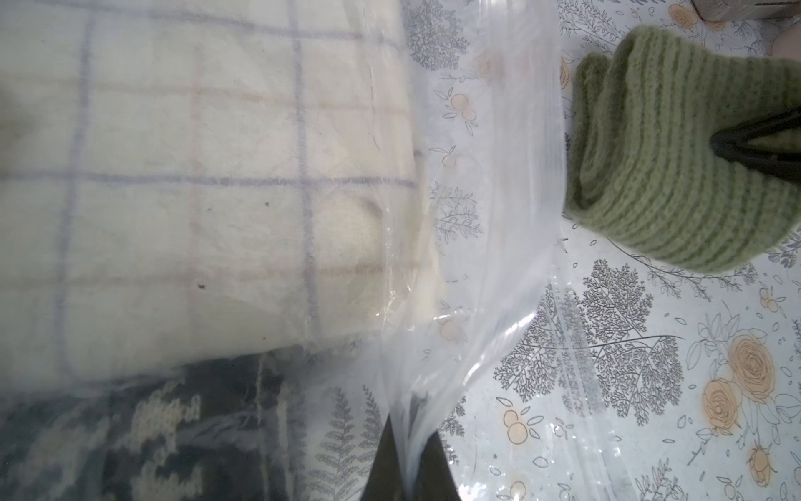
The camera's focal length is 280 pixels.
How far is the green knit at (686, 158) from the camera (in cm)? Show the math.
Physical span ~ 12.7 cm
Edges: (679, 266), (694, 44)
Apparent span = sqrt((694 - 679)**2 + (266 - 44)**2) = 223 px
Depth = focal length * physical span / apparent span = 280 * 12.7 / 223 = 15.9 cm
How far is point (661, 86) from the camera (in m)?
0.166
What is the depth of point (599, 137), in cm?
17.7
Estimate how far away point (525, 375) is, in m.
0.155
